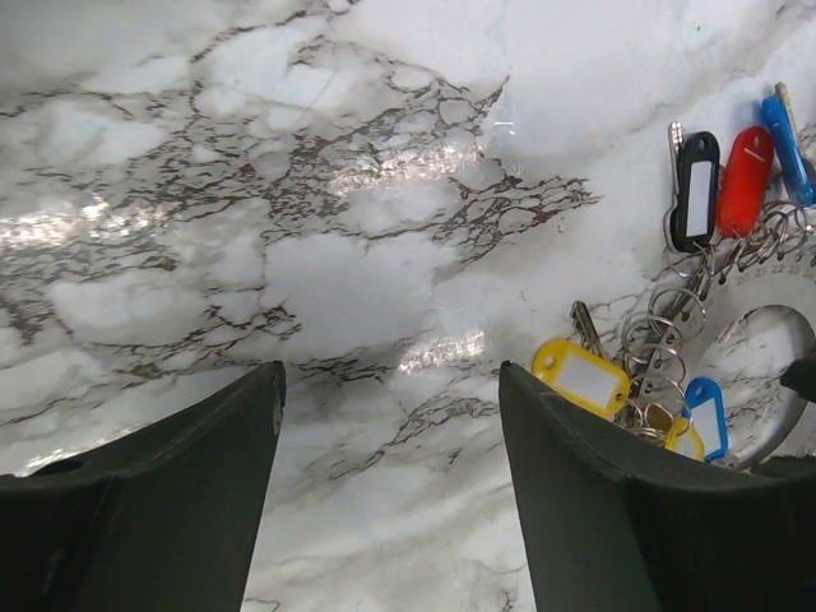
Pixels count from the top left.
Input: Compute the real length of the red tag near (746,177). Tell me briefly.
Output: About 0.048 metres.
